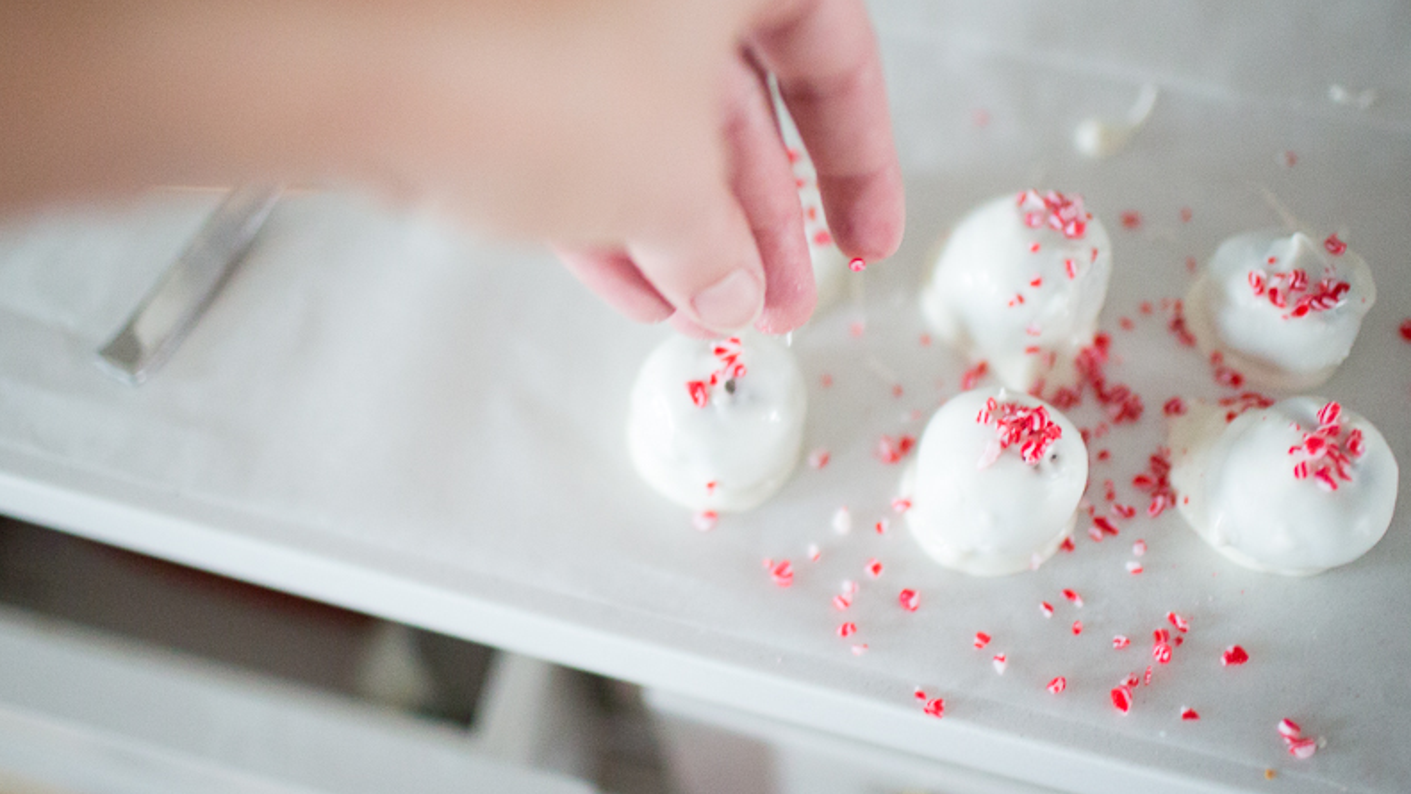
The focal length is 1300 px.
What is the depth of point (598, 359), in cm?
27.7
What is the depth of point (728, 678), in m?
0.240
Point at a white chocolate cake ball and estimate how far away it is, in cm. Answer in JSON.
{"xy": [1285, 482], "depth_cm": 23.7}
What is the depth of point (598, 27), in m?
0.156
